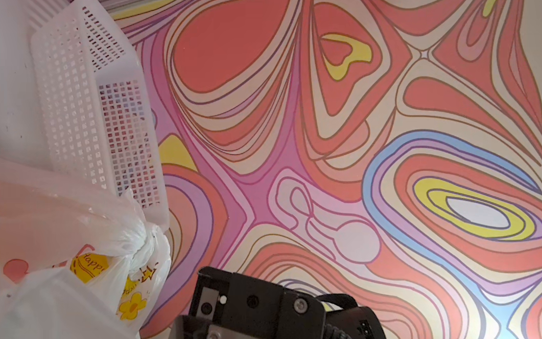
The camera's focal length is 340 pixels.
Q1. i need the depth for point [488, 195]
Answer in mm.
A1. It's roughly 756 millimetres from the lens.

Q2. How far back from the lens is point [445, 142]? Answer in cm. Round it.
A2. Somewhere near 76 centimetres.

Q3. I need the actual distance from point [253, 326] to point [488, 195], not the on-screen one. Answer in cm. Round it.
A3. My estimate is 73 centimetres.

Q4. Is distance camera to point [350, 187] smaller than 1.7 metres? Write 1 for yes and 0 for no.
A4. 1

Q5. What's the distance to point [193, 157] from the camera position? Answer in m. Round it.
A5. 0.73 metres from the camera.

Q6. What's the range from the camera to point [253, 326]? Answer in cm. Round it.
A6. About 17 centimetres.

